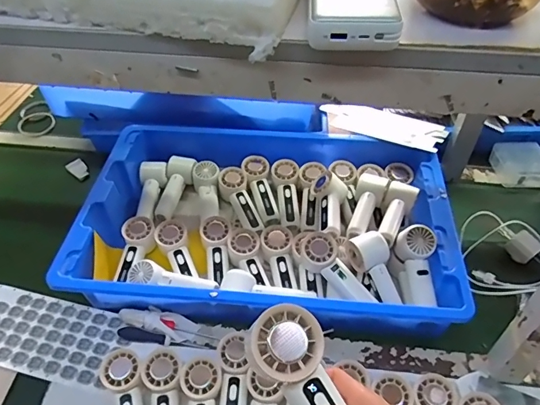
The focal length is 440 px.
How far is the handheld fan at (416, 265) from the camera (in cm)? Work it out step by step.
Edges: (413, 224), (413, 305)
Physical span: about 13.2 cm
Apparent span = 305 - 224 = 81 px
Depth = focal length * physical span / apparent span = 440 * 13.2 / 81 = 71.7 cm
